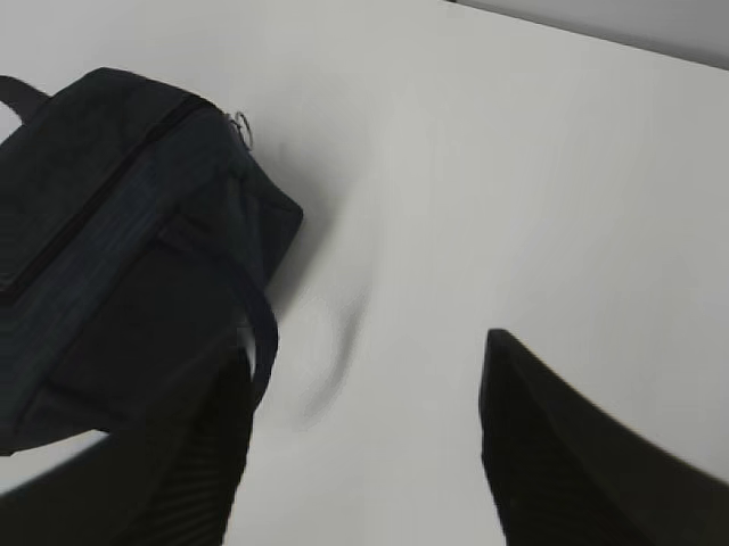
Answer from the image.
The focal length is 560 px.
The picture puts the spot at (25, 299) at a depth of 297 millimeters.
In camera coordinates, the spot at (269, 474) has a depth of 436 millimeters.
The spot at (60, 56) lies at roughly 517 millimeters from the camera.
